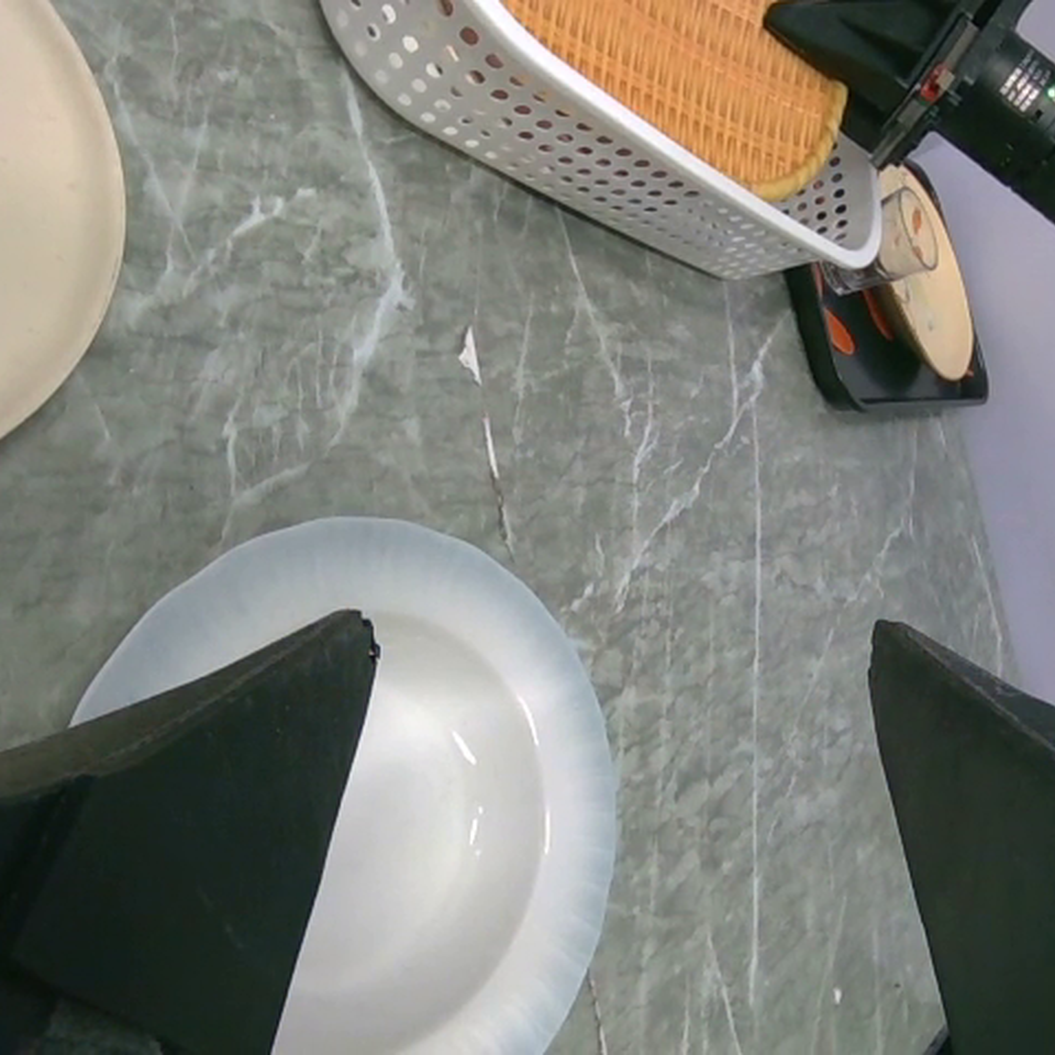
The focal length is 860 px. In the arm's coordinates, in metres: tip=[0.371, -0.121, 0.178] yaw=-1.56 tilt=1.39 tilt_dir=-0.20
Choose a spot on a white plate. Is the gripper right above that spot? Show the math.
White plate: pixel (469, 867)
Spot straight below the gripper: (213, 737)
Error right in the picture ≈ 0.089 m
Error up in the picture ≈ -0.032 m
Picture right, in the arm's axes = (cos(yaw), sin(yaw)) = (cos(-1.56), sin(-1.56)) = (0.011, -1.000)
Picture up, in the arm's axes = (-sin(yaw), cos(yaw)) = (1.000, 0.011)
Move = error right × picture right + error up × picture up = 0.089 × (0.011, -1.000) + (-0.032) × (1.000, 0.011) = (-0.031, -0.089) m
New position = tip + move = (0.371, -0.121) + (-0.031, -0.089) = (0.340, -0.210) m
Length of the move = √((-0.031)² + (-0.089)²) = 0.094 m
Lined up (within 0.02 m)? 0.094 ≥ 0.02, so no
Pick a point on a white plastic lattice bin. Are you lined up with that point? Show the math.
White plastic lattice bin: pixel (460, 67)
Spot straight below the gripper: (213, 737)
Error right in the picture ≈ 0.010 m
Error up in the picture ≈ 0.237 m
Picture right, in the arm's axes = (cos(yaw), sin(yaw)) = (cos(-1.56), sin(-1.56)) = (0.011, -1.000)
Picture up, in the arm's axes = (-sin(yaw), cos(yaw)) = (1.000, 0.011)
Move = error right × picture right + error up × picture up = 0.010 × (0.011, -1.000) + 0.237 × (1.000, 0.011) = (0.237, -0.007) m
New position = tip + move = (0.371, -0.121) + (0.237, -0.007) = (0.608, -0.128) m
Length of the move = √(0.237² + (-0.007)²) = 0.237 m
Lined up (within 0.02 m)? 0.237 ≥ 0.02, so no
